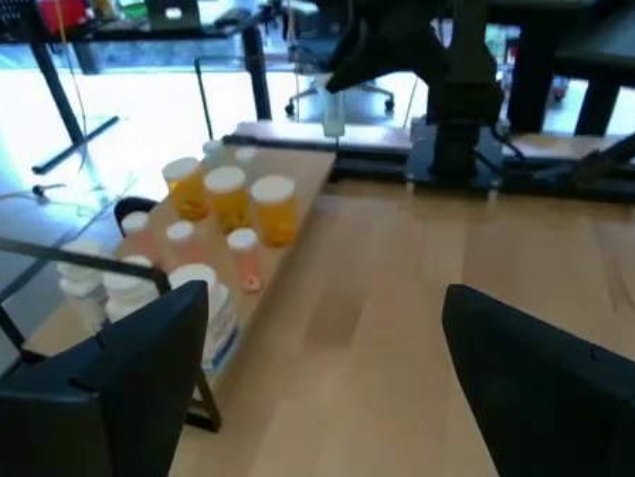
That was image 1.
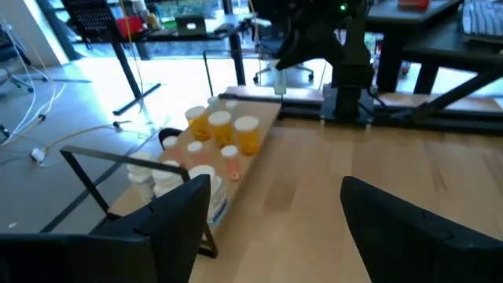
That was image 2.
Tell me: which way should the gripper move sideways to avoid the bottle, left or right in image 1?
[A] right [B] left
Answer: A
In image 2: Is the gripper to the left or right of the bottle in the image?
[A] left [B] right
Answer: B
